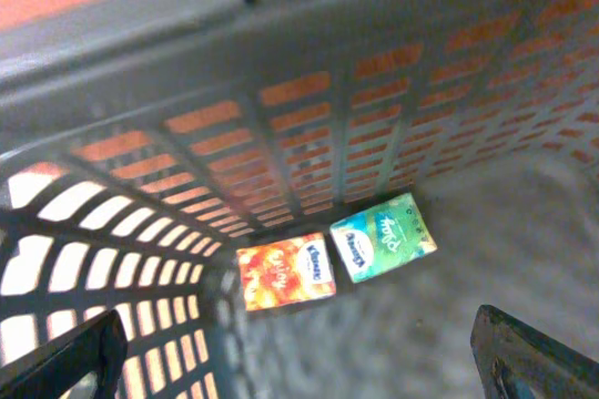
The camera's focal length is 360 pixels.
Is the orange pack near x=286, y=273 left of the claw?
yes
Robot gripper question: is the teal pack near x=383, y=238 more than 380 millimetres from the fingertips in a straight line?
no
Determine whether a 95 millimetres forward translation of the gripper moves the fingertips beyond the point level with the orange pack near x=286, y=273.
no
